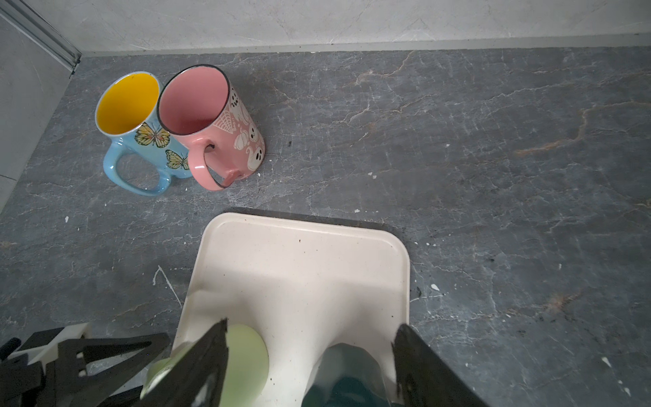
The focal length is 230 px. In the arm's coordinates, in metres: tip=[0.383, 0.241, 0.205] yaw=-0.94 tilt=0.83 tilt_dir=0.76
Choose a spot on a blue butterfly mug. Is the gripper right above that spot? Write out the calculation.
Blue butterfly mug: at (127, 122)
Where the gripper would land: (337, 308)
Gap right in the image ≈ -0.264 m
Gap up in the image ≈ 0.212 m
Image right, in the arm's axes = (cos(yaw), sin(yaw)) = (cos(-0.94), sin(-0.94)) = (0.590, -0.808)
Image up, in the arm's axes = (-sin(yaw), cos(yaw)) = (0.808, 0.590)
Move = gap right × image right + gap up × image up = -0.264 × (0.590, -0.808) + 0.212 × (0.808, 0.590) = (0.016, 0.338) m
Target = tip + move = (0.383, 0.241) + (0.016, 0.338) = (0.399, 0.579) m
Distance to move = √(0.016² + 0.338²) = 0.338 m
Lined up (within 0.02 m)? 0.338 ≥ 0.02, so no
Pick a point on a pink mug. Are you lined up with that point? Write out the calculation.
Pink mug: at (197, 92)
Where the gripper would land: (337, 308)
Gap right in the image ≈ -0.157 m
Gap up in the image ≈ 0.230 m
Image right, in the arm's axes = (cos(yaw), sin(yaw)) = (cos(-0.94), sin(-0.94)) = (0.590, -0.808)
Image up, in the arm's axes = (-sin(yaw), cos(yaw)) = (0.808, 0.590)
Move = gap right × image right + gap up × image up = -0.157 × (0.590, -0.808) + 0.230 × (0.808, 0.590) = (0.093, 0.263) m
Target = tip + move = (0.383, 0.241) + (0.093, 0.263) = (0.476, 0.504) m
Distance to move = √(0.093² + 0.263²) = 0.279 m
Lined up (within 0.02 m)? 0.279 ≥ 0.02, so no
